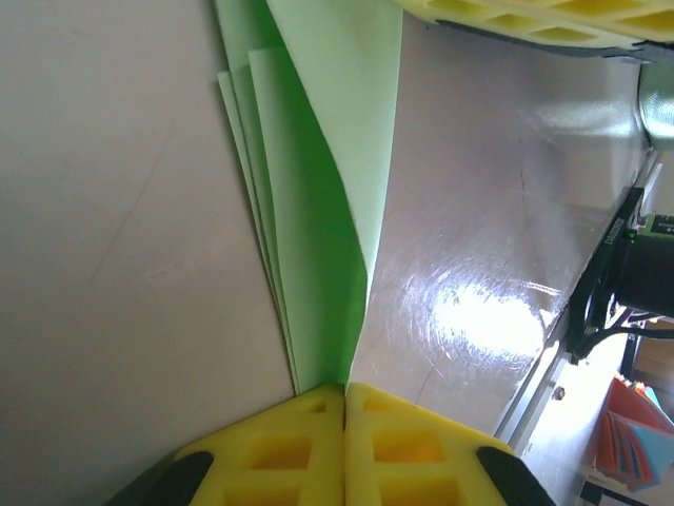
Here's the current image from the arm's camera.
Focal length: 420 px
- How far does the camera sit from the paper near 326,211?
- Around 7.8 cm
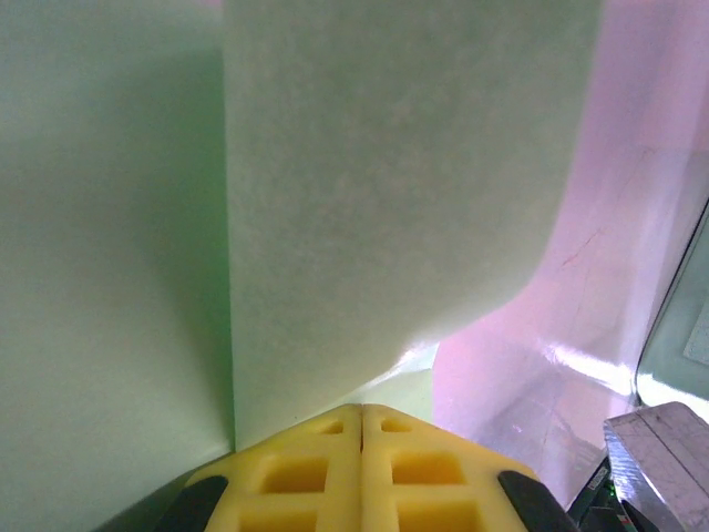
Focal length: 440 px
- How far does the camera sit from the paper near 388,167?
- Around 7.5 cm
